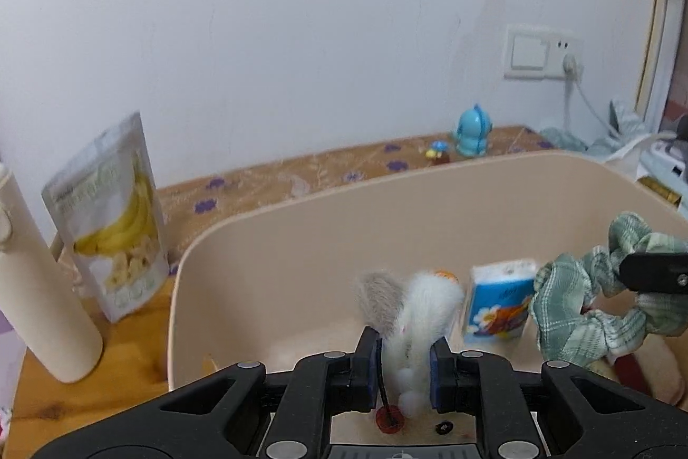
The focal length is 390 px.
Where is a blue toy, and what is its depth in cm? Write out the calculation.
Location: (472, 131)
Edge pixels: (455, 128), (489, 135)
Apparent span = √((489 − 455)² + (135 − 128)²) = 35 px
Real span ≈ 4.7 cm
Distance = focal length × real span ÷ apparent span = 390 × 4.7 ÷ 35 = 52.4 cm
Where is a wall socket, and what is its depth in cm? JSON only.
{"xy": [542, 51], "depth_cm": 57.8}
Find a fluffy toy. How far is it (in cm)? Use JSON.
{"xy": [421, 314], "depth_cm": 13.7}
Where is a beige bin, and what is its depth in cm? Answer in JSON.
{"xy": [279, 233], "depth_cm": 22.4}
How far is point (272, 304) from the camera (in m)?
0.248
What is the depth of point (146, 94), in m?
0.392
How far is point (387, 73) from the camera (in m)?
0.513
